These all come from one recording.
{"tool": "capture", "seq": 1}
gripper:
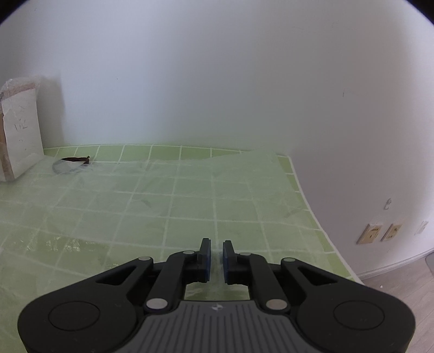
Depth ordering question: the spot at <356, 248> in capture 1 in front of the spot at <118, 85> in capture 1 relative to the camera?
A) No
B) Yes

A)

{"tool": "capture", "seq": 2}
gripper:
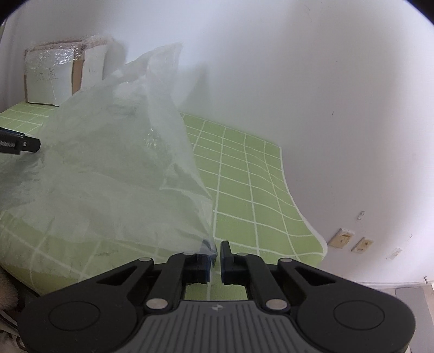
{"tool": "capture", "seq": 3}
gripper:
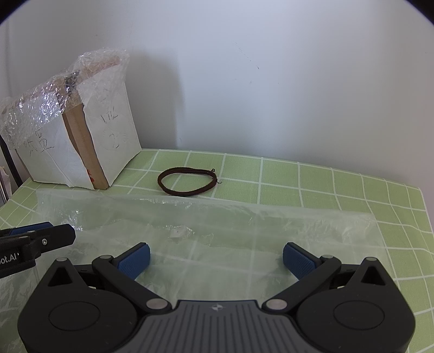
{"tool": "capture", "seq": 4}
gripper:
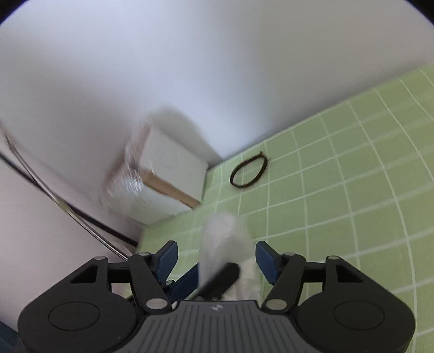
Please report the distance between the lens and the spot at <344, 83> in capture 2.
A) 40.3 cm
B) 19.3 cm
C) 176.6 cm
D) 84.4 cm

A)

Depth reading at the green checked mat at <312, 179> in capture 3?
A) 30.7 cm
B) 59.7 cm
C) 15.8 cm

A)

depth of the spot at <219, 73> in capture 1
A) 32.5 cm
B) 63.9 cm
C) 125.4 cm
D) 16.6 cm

A)

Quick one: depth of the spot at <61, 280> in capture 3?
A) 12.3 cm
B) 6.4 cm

B)

